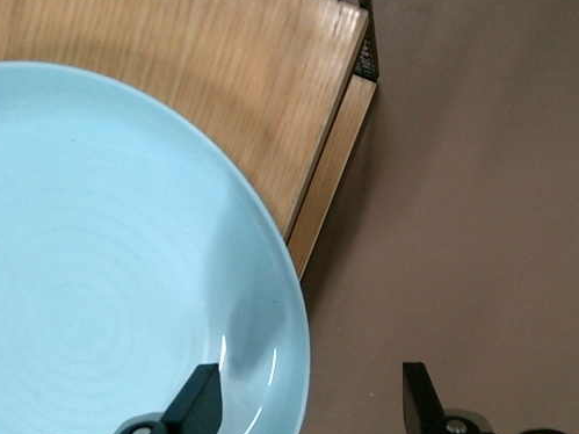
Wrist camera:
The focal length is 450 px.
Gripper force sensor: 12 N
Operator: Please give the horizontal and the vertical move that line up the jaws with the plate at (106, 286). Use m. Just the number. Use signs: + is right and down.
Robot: [-0.078, -0.033]
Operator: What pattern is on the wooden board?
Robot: It has fine, streaky wood grain lines.
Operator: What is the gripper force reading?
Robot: 12 N
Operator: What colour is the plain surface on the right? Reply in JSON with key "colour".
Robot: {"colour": "brown"}
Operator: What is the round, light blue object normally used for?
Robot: Serving food
